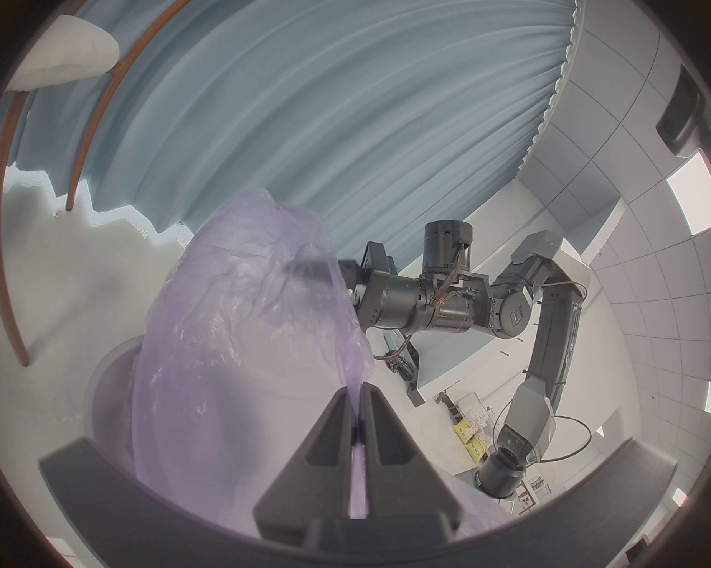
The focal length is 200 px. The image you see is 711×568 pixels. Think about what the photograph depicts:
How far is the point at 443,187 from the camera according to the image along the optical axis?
4.343ft

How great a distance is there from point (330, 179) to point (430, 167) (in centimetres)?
65.7

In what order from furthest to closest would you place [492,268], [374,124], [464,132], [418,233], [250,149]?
[492,268]
[418,233]
[464,132]
[374,124]
[250,149]

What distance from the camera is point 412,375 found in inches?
59.39

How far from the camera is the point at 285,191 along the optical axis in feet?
2.339

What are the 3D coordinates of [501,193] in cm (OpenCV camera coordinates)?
(194.3, -120.9, 214.7)

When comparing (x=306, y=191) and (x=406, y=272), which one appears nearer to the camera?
(x=306, y=191)

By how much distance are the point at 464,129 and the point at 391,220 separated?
0.747 m

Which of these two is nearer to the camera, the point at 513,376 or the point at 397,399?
the point at 397,399

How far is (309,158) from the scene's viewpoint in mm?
659

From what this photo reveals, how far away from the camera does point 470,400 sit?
2.245 meters

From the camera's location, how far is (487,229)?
225.6 cm

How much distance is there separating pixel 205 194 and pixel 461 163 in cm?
148.2

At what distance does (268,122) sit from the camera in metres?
0.476

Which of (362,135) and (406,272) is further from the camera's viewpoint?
(406,272)

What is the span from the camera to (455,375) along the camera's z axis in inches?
56.05

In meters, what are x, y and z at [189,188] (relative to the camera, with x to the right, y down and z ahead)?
(-0.474, -0.276, 0.431)

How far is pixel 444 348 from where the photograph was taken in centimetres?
182.6

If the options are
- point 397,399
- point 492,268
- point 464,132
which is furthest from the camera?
point 492,268

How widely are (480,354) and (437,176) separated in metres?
1.366

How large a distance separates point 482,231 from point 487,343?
1.607 metres

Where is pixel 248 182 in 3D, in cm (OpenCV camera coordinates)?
(-34.6, -33.1, 55.3)

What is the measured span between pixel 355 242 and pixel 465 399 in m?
2.575
